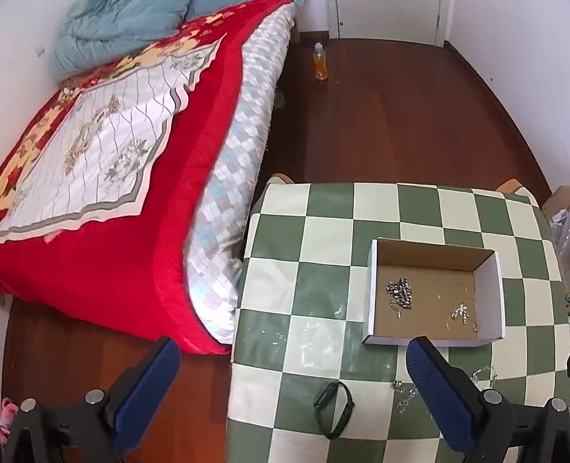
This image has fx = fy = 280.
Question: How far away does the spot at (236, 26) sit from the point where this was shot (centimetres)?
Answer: 91.6 centimetres

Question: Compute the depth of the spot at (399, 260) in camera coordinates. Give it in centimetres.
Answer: 35.9 centimetres

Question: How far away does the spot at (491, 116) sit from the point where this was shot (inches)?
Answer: 45.0 inches

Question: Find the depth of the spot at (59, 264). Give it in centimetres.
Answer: 42.9 centimetres

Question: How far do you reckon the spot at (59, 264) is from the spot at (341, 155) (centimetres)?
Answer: 103.8 centimetres

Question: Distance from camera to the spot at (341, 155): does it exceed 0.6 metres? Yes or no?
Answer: yes

